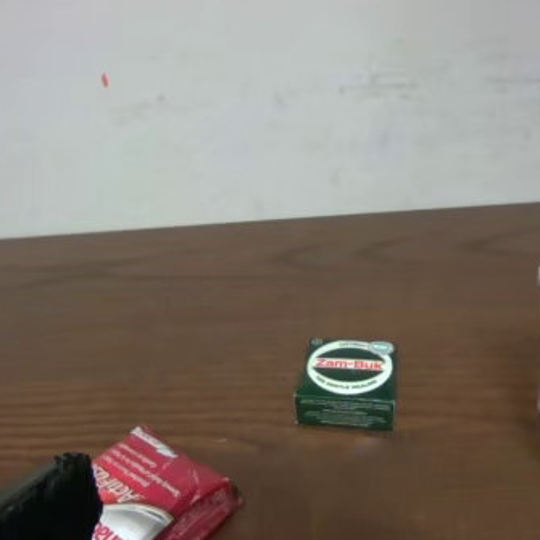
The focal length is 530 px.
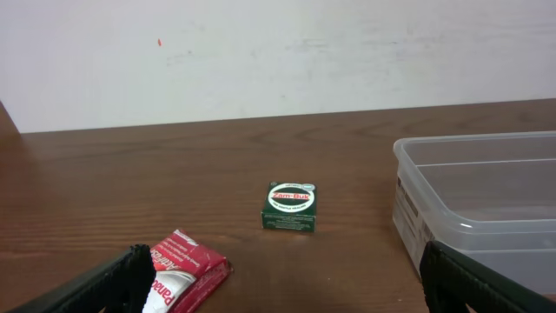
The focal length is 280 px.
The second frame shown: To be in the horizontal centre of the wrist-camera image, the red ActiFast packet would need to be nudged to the right.
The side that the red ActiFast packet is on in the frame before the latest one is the left.
